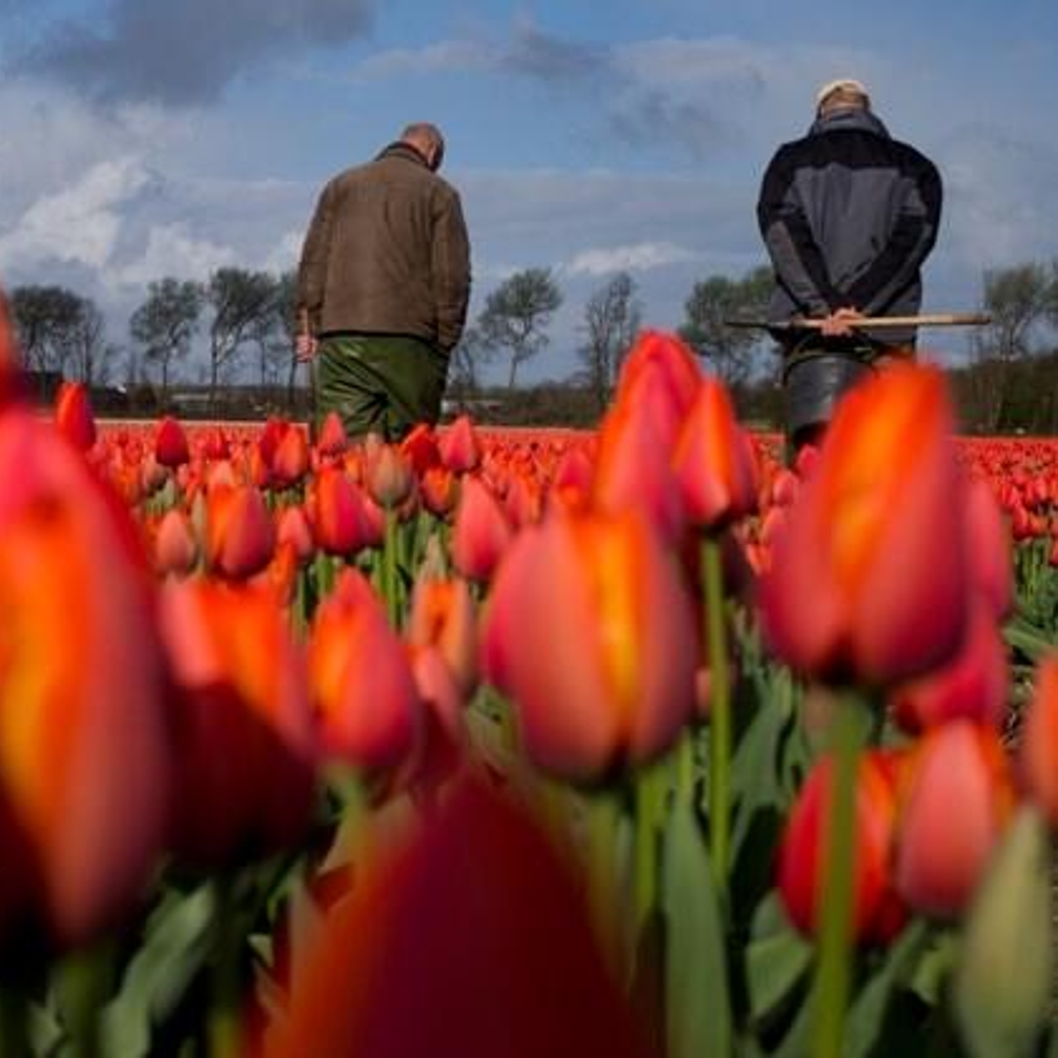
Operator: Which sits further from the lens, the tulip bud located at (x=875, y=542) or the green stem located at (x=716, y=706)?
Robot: The green stem is farther.
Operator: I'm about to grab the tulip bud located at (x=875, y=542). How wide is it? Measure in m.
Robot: 0.039 m, roughly.
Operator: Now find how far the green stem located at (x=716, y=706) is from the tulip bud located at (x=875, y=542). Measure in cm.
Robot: ~11.7 cm
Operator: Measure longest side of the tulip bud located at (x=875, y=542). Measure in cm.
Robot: Maybe 6.6 cm.
